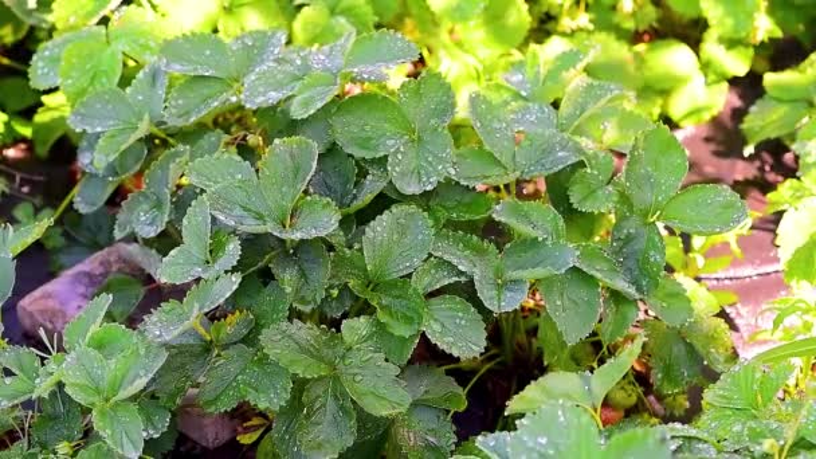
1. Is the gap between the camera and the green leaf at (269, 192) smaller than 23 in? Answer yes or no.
no
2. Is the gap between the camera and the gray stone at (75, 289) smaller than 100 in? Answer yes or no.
yes
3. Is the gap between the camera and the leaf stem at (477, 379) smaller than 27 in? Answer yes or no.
no
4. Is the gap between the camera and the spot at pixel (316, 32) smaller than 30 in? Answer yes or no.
no
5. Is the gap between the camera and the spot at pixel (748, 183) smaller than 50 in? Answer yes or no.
no
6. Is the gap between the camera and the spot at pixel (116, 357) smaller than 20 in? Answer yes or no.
no
